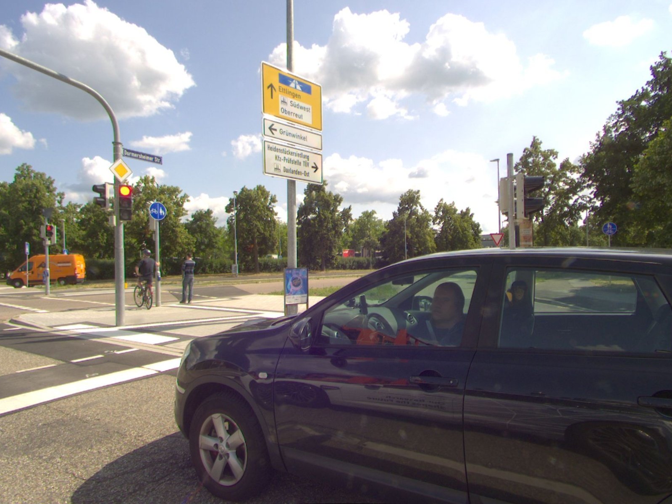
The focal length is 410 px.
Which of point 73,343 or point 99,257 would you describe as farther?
point 99,257

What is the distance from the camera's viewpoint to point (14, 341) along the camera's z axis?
8.06 metres

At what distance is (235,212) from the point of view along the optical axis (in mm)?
43676

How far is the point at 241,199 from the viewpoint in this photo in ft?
148

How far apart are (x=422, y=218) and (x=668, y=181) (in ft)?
160

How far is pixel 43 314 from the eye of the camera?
1153 centimetres

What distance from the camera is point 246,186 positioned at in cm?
4573

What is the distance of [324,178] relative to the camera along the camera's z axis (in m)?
10.9

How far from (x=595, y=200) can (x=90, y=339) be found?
41.2m

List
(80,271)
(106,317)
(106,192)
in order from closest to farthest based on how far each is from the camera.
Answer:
(106,192), (106,317), (80,271)

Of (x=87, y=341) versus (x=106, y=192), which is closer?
(x=87, y=341)

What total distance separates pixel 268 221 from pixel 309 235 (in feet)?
33.3

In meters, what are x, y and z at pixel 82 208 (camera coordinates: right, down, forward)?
(-34.98, -5.76, 57.65)

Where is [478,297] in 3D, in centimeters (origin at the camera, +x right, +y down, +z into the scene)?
(68, 21, 195)

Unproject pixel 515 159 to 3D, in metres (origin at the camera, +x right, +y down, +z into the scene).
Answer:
(3.29, -1.63, 7.54)

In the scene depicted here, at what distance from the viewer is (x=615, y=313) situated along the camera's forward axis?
2780 mm

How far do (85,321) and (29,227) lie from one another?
46443mm

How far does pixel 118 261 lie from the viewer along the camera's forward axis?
42.9 meters

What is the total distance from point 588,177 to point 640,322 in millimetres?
36484

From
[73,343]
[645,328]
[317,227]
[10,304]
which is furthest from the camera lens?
[317,227]

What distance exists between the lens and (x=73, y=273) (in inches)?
1296

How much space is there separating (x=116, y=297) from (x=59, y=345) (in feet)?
33.9

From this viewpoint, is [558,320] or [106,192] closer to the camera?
[558,320]
